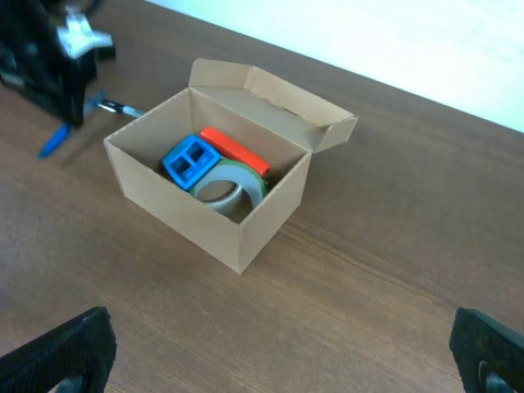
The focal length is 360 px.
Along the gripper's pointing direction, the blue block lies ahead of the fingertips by 31.6cm.
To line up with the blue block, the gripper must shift left.
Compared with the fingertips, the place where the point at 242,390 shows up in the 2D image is lower.
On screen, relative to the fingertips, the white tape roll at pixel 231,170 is higher.
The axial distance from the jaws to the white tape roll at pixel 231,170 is 32.2cm.
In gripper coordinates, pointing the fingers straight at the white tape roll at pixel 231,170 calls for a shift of 6.6cm left and 7.7cm down.
